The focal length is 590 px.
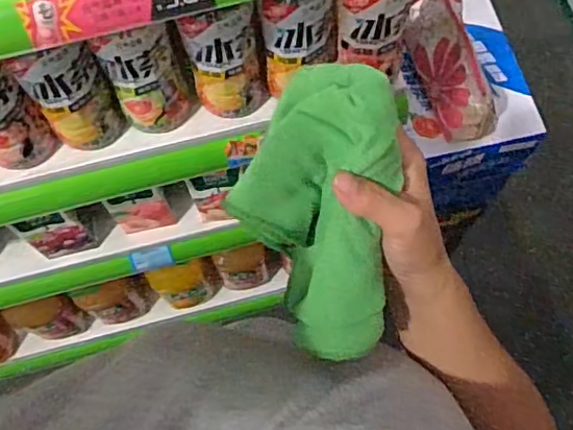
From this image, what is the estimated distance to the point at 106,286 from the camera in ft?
4.283

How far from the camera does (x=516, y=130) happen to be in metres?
0.955

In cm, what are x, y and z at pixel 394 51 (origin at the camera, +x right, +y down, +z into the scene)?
(12.8, -19.4, 70.1)

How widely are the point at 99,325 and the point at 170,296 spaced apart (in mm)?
191

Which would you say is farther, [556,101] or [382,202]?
[556,101]

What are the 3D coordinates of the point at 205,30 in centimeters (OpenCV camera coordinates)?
(-8.3, -19.0, 60.9)

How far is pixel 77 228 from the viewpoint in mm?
983

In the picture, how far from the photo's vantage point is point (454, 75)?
91.8 centimetres

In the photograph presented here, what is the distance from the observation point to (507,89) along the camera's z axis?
975 mm

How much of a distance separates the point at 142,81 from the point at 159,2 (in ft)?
0.594

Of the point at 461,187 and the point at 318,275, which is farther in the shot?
the point at 461,187

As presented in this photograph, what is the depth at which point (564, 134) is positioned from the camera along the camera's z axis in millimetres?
2092

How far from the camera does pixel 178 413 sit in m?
0.295

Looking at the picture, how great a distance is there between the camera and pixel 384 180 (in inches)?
13.21

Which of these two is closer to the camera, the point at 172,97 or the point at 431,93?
the point at 172,97

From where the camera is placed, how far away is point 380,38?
65.2 cm

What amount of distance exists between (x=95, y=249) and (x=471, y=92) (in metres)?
0.693

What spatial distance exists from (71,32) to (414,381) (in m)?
0.377

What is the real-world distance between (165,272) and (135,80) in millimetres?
622

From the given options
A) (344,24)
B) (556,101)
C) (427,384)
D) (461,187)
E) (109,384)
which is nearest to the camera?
(109,384)

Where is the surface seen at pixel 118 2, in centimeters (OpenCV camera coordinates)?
(-13.5, -17.0, 47.2)

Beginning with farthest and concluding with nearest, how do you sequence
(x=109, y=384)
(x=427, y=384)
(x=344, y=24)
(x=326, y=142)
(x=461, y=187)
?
(x=461, y=187) → (x=344, y=24) → (x=427, y=384) → (x=326, y=142) → (x=109, y=384)

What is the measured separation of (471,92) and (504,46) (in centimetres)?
17.8
